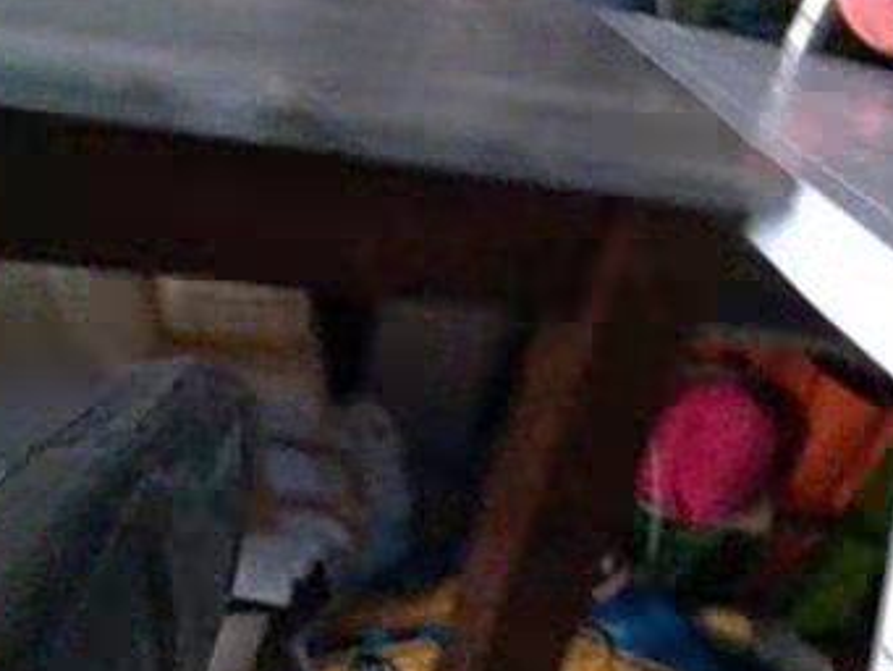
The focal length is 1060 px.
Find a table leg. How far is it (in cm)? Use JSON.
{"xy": [598, 370], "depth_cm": 48.7}
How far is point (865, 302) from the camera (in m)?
0.381
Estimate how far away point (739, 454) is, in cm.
93.9
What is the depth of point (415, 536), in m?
0.952
